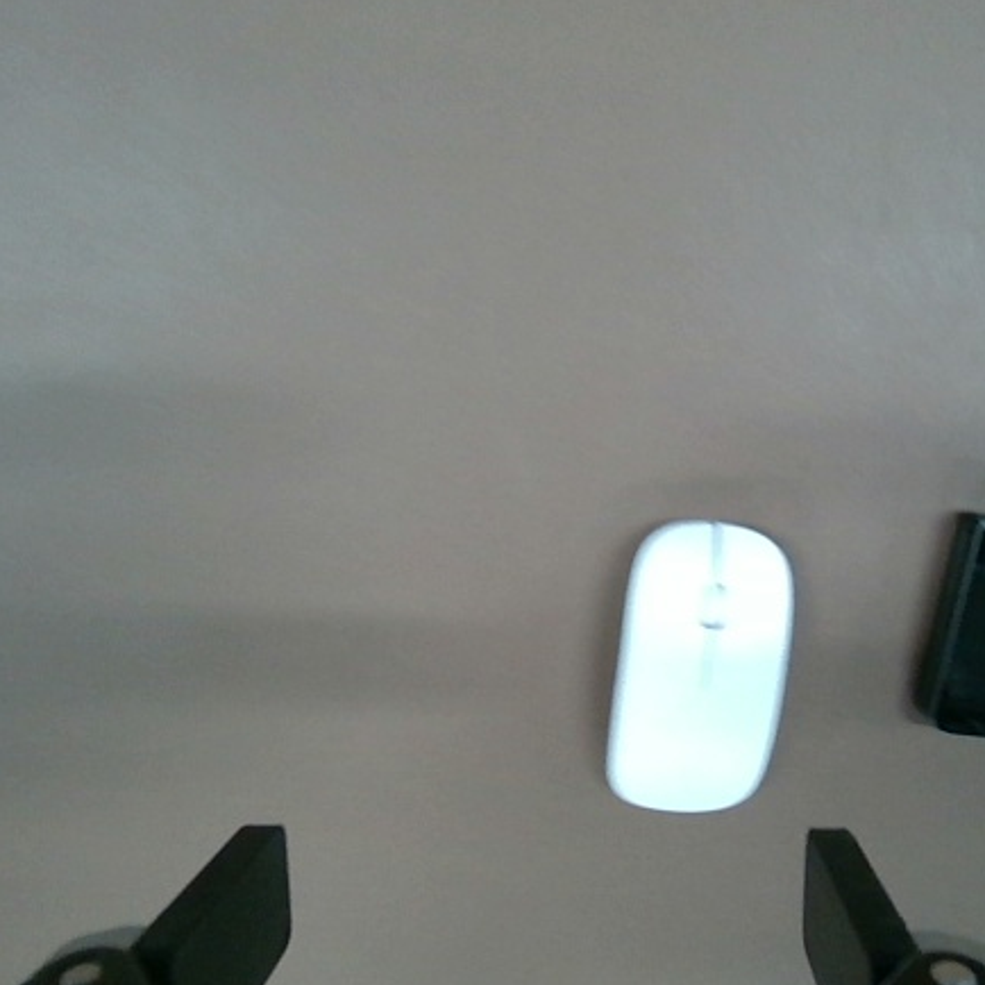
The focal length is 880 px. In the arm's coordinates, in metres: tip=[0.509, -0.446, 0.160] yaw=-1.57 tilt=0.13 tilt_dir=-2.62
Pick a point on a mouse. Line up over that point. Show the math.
Mouse: at (702, 663)
Going straight down, the gripper lands at: (543, 627)
Offset right in the picture ≈ 0.055 m
Offset up in the picture ≈ -0.008 m
Picture right, in the arm's axes = (cos(yaw), sin(yaw)) = (cos(-1.57), sin(-1.57)) = (0.001, -1.000)
Picture up, in the arm's axes = (-sin(yaw), cos(yaw)) = (1.000, 0.001)
Move = offset right · picture right + offset up · picture up = 0.055 · (0.001, -1.000) + (-0.008) · (1.000, 0.001) = (-0.008, -0.055) m
New position = tip + move = (0.509, -0.446) + (-0.008, -0.055) = (0.501, -0.501) m
Distance to move = √((-0.008)² + (-0.055)²) = 0.056 m
Lined up before moving (within 0.02 m)? 0.056 ≥ 0.02, so no
